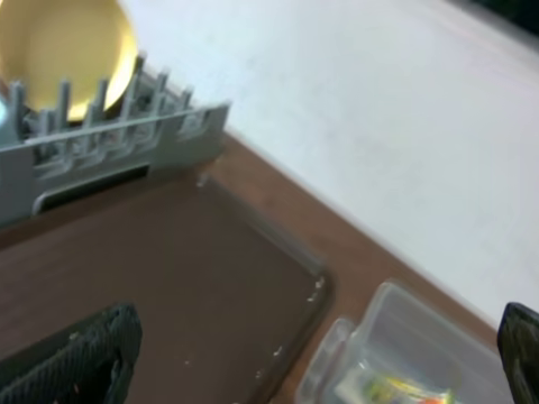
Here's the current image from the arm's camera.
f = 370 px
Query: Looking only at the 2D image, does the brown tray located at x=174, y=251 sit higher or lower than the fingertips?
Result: Higher.
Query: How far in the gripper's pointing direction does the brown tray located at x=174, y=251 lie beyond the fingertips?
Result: About 0.298 m.
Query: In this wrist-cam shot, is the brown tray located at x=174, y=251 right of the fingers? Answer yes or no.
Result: no
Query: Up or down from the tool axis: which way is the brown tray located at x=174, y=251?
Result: Down.
